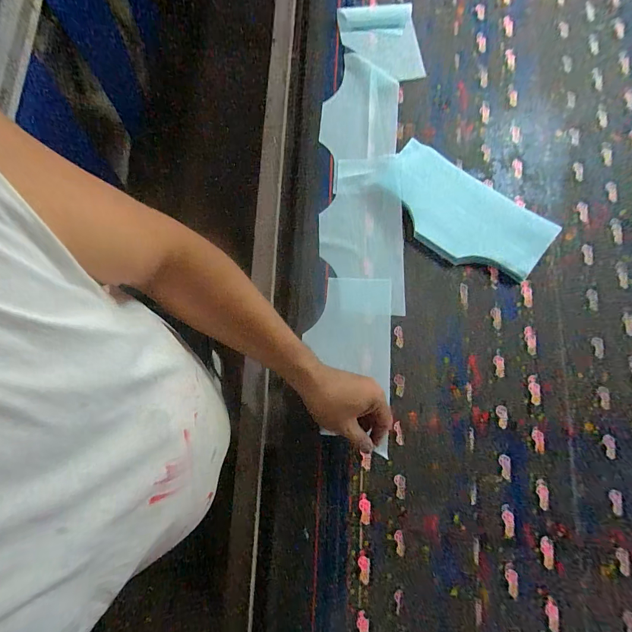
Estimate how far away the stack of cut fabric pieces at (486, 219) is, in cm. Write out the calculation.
Endpoints: (393, 159), (545, 253)
Physical span ~ 29.3 cm
Apparent span = sqrt((545 - 393)**2 + (253 - 159)**2) = 179 px
Focal length ~ 340 px
Distance = focal length * physical span / apparent span = 340 * 29.3 / 179 = 55.7 cm
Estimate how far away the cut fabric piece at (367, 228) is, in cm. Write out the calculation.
Endpoints: (388, 163), (392, 315)
Physical span ~ 25.7 cm
Apparent span = sqrt((392 - 388)**2 + (315 - 163)**2) = 152 px
Distance = focal length * physical span / apparent span = 340 * 25.7 / 152 = 57.5 cm
